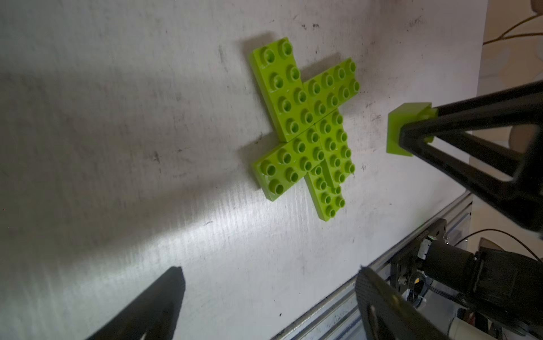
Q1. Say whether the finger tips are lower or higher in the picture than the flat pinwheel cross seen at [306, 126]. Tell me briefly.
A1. The finger tips are lower in the picture.

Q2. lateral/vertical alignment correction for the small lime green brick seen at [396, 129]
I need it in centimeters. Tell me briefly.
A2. Jog 10.2 centimetres right and 4.7 centimetres up.

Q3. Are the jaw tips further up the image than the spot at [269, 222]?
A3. No.

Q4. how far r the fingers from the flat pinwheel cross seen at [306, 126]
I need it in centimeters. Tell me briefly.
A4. My estimate: 10.6 centimetres.

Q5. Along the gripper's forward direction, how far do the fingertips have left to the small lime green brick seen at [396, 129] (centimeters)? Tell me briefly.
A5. 8.7 centimetres ahead.

